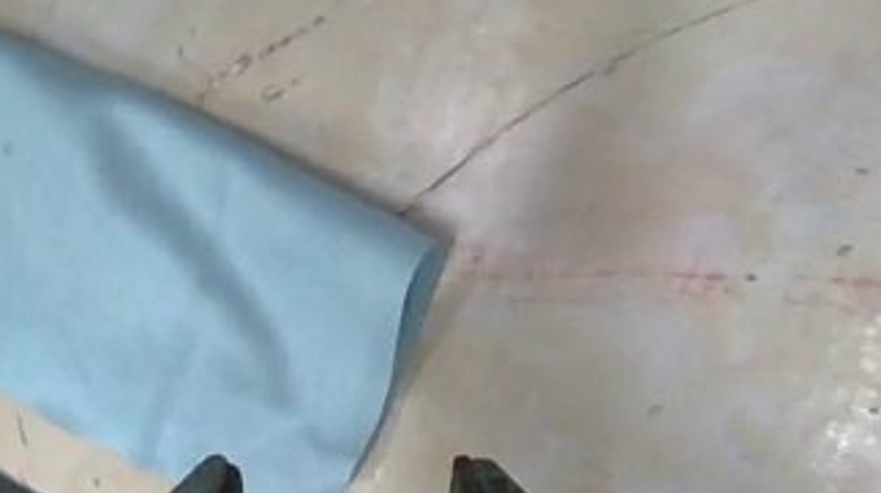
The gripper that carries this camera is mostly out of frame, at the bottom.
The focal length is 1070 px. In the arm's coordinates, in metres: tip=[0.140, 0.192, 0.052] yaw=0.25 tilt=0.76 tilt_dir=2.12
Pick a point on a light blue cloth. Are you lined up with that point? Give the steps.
Light blue cloth: pixel (25, 213)
Going straight down, the gripper lands at: (422, 406)
Gap right in the image ≈ -0.076 m
Gap up in the image ≈ 0.033 m
Image right, in the arm's axes = (cos(yaw), sin(yaw)) = (cos(0.25), sin(0.25)) = (0.969, 0.247)
Image up, in the arm's axes = (-sin(yaw), cos(yaw)) = (-0.247, 0.969)
Move = gap right * image right + gap up * image up = -0.076 * (0.969, 0.247) + 0.033 * (-0.247, 0.969) = (-0.082, 0.013) m
New position = tip + move = (0.140, 0.192) + (-0.082, 0.013) = (0.058, 0.205) m
Length of the move = sqrt((-0.082)^2 + 0.013^2) = 0.083 m
Lined up (within 0.02 m)? 0.083 >= 0.02, so no
